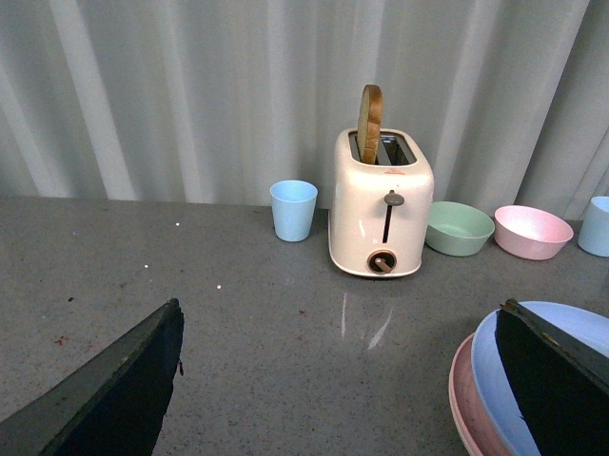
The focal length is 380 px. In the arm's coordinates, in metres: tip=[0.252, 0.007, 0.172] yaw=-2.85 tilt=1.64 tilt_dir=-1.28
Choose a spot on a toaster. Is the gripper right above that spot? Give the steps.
Toaster: at (377, 222)
Where the gripper would land: below the picture
Offset right in the picture ~ 0.092 m
Offset up in the picture ~ 0.374 m
Picture right, in the arm's axes = (cos(yaw), sin(yaw)) = (cos(-2.85), sin(-2.85)) = (-0.958, -0.287)
Picture up, in the arm's axes = (-sin(yaw), cos(yaw)) = (0.287, -0.958)
Move = offset right * picture right + offset up * picture up = 0.092 * (-0.958, -0.287) + 0.374 * (0.287, -0.958) = (0.019, -0.385) m
Goal = tip + move = (0.252, 0.007) + (0.019, -0.385) = (0.271, -0.378) m
Distance to move = sqrt(0.019**2 + (-0.385)**2) = 0.385 m
Lined up (within 0.02 m)? 0.385 >= 0.02, so no
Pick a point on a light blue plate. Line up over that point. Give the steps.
Light blue plate: at (584, 325)
Where the gripper would land: below the picture
Offset right in the picture ~ 0.298 m
Offset up in the picture ~ 0.234 m
Picture right, in the arm's axes = (cos(yaw), sin(yaw)) = (cos(-2.85), sin(-2.85)) = (-0.958, -0.287)
Picture up, in the arm's axes = (-sin(yaw), cos(yaw)) = (0.287, -0.958)
Move = offset right * picture right + offset up * picture up = 0.298 * (-0.958, -0.287) + 0.234 * (0.287, -0.958) = (-0.218, -0.310) m
Goal = tip + move = (0.252, 0.007) + (-0.218, -0.310) = (0.034, -0.303) m
Distance to move = sqrt((-0.218)**2 + (-0.310)**2) = 0.379 m
Lined up before moving (within 0.02 m)? 0.379 >= 0.02, so no
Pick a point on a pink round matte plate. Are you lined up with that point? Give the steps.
Pink round matte plate: at (481, 439)
Where the gripper would land: below the picture
Offset right in the picture ~ 0.163 m
Offset up in the picture ~ 0.146 m
Picture right, in the arm's axes = (cos(yaw), sin(yaw)) = (cos(-2.85), sin(-2.85)) = (-0.958, -0.287)
Picture up, in the arm's axes = (-sin(yaw), cos(yaw)) = (0.287, -0.958)
Move = offset right * picture right + offset up * picture up = 0.163 * (-0.958, -0.287) + 0.146 * (0.287, -0.958) = (-0.114, -0.187) m
Goal = tip + move = (0.252, 0.007) + (-0.114, -0.187) = (0.138, -0.180) m
Distance to move = sqrt((-0.114)**2 + (-0.187)**2) = 0.219 m
Lined up (within 0.02 m)? 0.219 >= 0.02, so no
